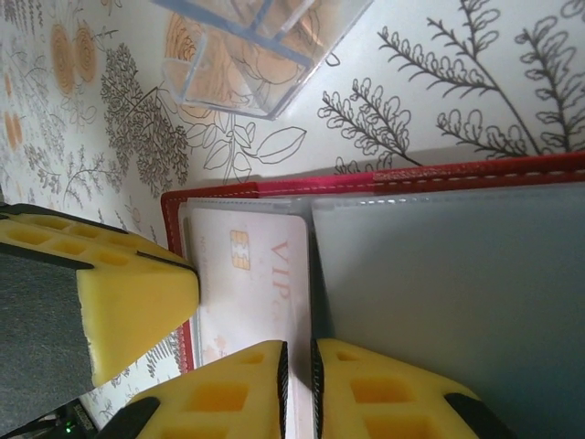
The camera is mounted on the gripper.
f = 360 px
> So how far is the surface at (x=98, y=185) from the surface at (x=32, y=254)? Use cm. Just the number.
12.9
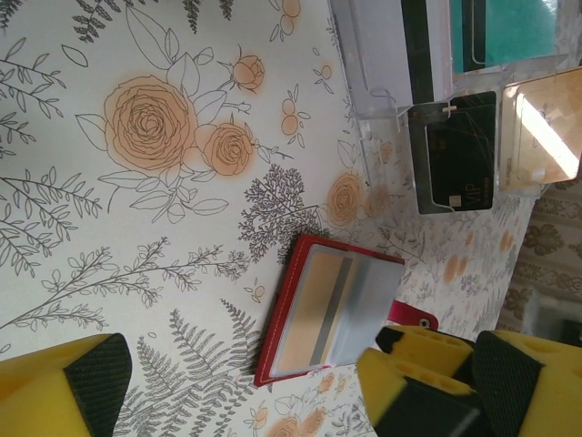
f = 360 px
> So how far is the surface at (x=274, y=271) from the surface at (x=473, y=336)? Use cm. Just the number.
52.8
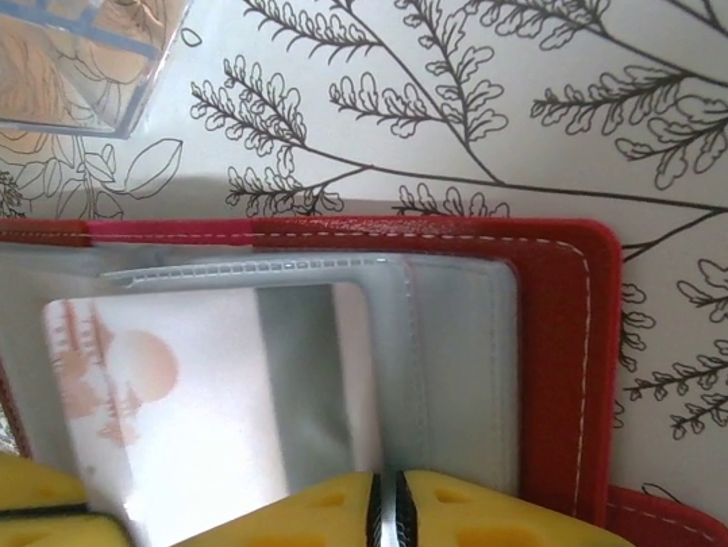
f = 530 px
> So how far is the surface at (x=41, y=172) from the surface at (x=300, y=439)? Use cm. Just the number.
9.0
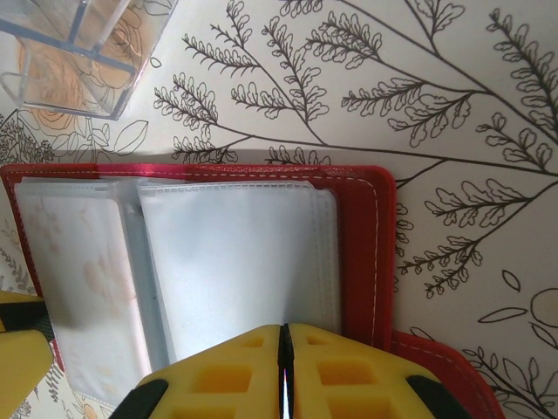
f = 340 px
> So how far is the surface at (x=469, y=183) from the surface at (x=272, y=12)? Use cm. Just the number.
6.0
